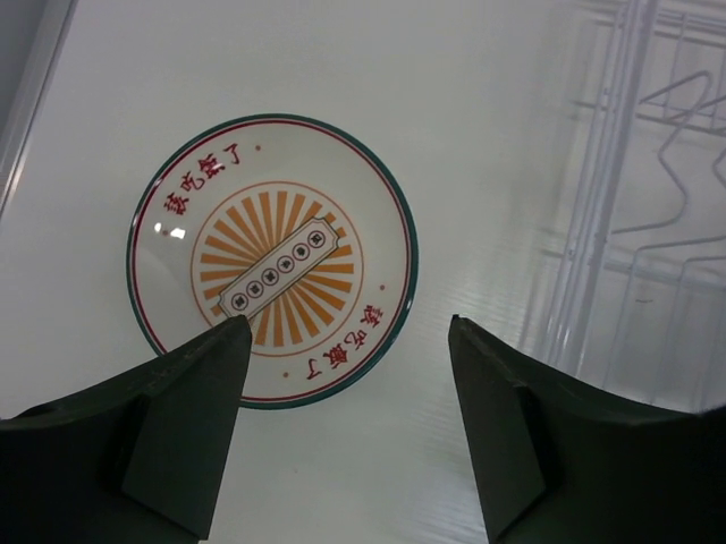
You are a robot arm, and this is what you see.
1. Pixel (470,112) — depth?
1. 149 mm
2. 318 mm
2
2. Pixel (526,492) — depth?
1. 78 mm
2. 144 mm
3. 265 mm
1
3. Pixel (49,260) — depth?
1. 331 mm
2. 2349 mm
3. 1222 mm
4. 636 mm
1
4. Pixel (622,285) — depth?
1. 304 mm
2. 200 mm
1
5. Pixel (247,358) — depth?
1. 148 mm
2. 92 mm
1
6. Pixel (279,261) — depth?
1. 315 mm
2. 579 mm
1
